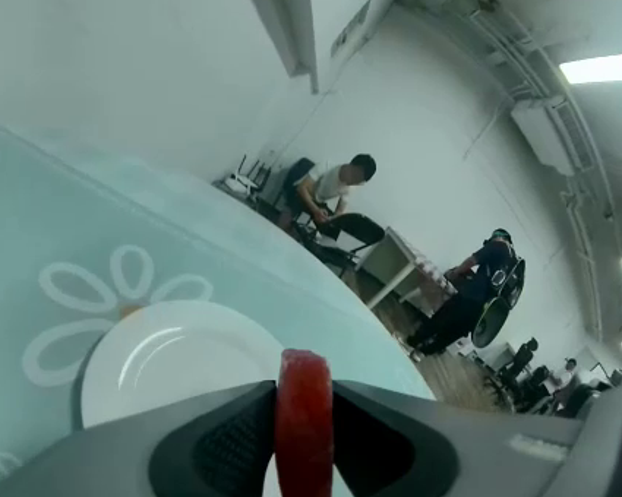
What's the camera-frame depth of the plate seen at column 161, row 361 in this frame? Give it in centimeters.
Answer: I'd estimate 11.4 centimeters.
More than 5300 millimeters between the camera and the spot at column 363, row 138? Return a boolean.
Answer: false
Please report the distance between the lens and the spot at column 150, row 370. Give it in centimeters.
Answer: 10.5 centimeters or so.
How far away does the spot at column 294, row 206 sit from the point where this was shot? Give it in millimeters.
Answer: About 1814 millimeters from the camera.
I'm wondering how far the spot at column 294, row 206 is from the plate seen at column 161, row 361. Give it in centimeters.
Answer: The distance is about 175.1 centimeters.
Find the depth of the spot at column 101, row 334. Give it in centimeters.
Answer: The depth is 10.0 centimeters.
